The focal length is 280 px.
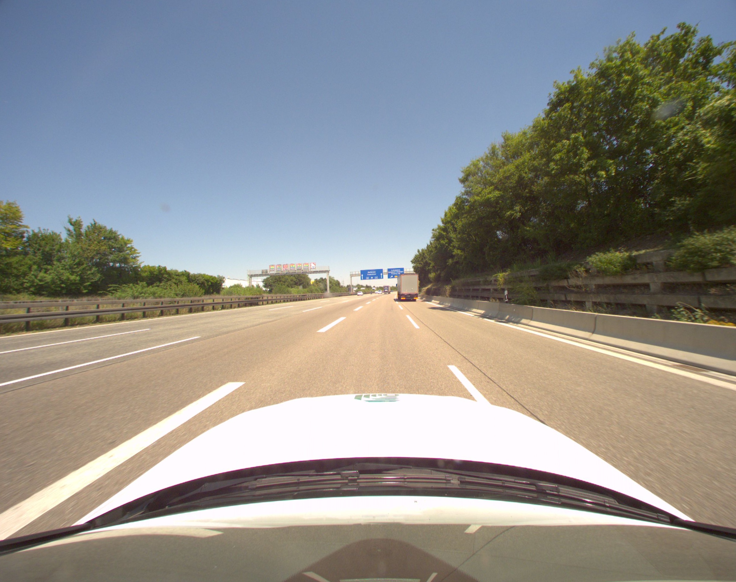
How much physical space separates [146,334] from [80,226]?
43.2 metres

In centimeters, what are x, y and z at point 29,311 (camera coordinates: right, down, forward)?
(-1485, 95, 1191)

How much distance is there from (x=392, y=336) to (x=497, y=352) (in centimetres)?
356

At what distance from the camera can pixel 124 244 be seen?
137 ft

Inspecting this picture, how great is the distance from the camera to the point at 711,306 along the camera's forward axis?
21.3ft

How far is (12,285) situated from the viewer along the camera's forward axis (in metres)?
29.0

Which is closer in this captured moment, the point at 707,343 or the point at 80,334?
the point at 707,343

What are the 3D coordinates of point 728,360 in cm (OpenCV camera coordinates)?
(639, 126, 495)

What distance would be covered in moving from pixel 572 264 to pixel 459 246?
70.6 feet

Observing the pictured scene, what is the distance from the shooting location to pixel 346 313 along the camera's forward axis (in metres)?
19.8

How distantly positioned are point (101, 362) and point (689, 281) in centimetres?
1426

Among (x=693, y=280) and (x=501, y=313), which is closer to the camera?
(x=693, y=280)

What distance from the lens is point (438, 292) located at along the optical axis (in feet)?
131

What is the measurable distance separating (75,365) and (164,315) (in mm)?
15205

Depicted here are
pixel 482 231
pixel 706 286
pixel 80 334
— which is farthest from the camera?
pixel 482 231

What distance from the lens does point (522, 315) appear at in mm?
12566

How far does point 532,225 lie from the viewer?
1691cm

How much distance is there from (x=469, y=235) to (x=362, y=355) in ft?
74.4

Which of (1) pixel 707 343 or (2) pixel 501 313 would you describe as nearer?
(1) pixel 707 343

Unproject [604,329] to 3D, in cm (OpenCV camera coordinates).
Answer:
(659, 113, 782)

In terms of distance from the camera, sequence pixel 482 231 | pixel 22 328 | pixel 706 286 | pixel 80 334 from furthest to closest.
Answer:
pixel 482 231 → pixel 22 328 → pixel 80 334 → pixel 706 286

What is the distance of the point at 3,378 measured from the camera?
498 cm

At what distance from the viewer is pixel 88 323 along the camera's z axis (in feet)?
45.8
